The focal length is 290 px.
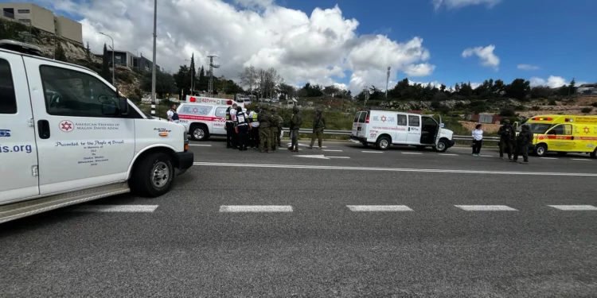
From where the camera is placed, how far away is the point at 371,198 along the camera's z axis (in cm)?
536

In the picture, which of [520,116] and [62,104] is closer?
[62,104]

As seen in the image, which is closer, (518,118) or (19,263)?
(19,263)

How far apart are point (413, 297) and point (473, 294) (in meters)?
0.55

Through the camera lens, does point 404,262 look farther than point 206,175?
No

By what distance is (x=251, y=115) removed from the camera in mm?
11805

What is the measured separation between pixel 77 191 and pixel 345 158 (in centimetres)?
801

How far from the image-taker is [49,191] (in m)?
3.50

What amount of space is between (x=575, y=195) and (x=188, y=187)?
8.00 metres

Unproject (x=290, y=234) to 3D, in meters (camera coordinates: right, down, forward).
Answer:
(-0.10, 1.04, 3.56)

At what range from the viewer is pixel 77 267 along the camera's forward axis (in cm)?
266

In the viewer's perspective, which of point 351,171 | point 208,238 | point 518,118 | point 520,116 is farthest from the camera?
point 520,116

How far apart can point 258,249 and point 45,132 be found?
9.26 ft

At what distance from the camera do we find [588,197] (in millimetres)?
6176

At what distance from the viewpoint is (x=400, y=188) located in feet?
20.3

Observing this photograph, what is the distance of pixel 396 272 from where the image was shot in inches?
110

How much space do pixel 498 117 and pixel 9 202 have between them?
2335 inches

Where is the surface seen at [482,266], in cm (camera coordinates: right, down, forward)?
(187, 120, 298)

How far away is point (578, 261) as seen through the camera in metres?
3.17

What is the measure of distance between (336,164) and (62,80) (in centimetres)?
673

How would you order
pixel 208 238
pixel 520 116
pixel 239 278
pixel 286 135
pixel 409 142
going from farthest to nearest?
1. pixel 520 116
2. pixel 286 135
3. pixel 409 142
4. pixel 208 238
5. pixel 239 278

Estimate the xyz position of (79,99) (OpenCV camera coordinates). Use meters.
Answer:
(-2.84, -0.64, 3.82)

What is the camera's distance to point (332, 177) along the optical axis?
22.9 ft
